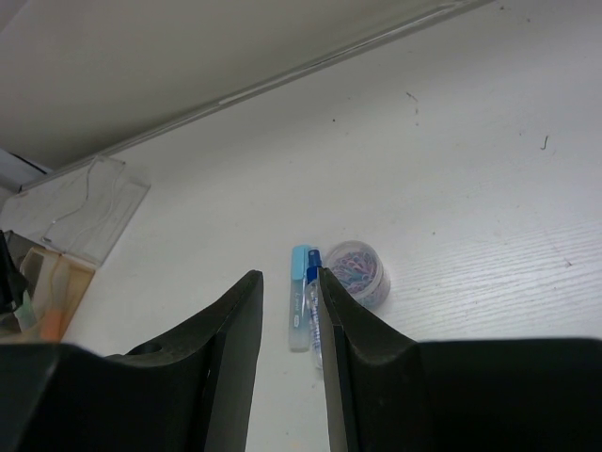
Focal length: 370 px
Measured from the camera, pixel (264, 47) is 59.2 centimetres away.
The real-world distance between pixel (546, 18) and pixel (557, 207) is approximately 27.3 centimetres.
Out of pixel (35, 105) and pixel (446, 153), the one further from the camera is pixel (35, 105).
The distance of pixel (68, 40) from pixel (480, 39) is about 59.1 centimetres.
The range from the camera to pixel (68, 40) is 55.0 centimetres.
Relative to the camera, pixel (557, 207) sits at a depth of 36.1 centimetres.
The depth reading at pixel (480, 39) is 49.1 centimetres.
